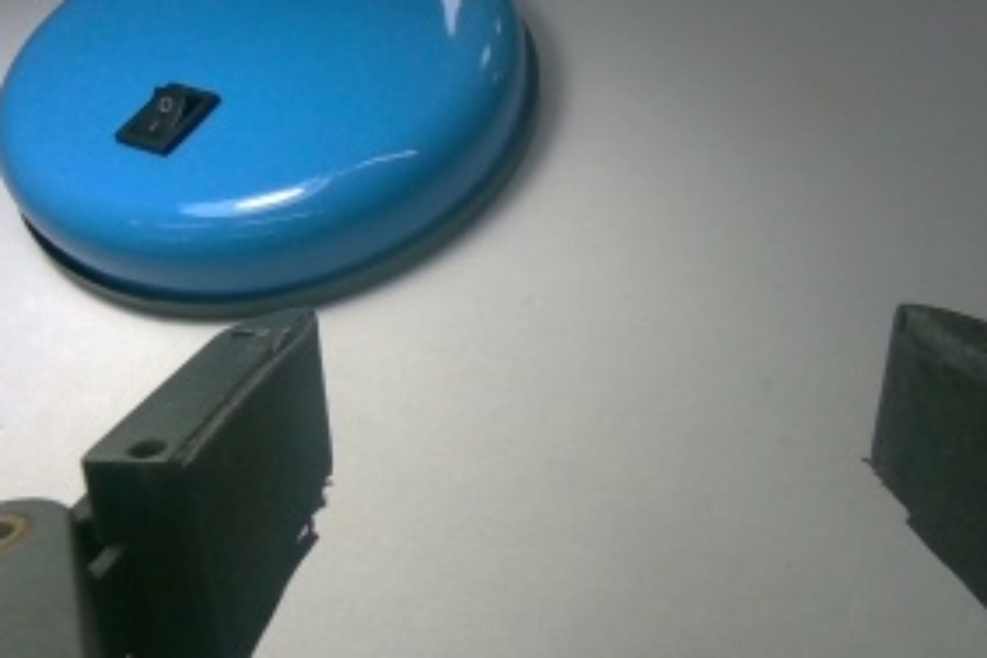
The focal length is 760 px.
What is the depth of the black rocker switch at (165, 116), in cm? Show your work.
Actual span ≈ 2.0 cm
Edge pixels: (136, 146), (193, 89)
Span in pixels = √((193 − 136)² + (146 − 89)²) = 81 px
Depth = focal length × actual span / span in pixels = 760 × 2.0 / 81 = 18.8 cm
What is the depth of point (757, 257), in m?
0.177
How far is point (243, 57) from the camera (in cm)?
19.1
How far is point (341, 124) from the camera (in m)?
0.177
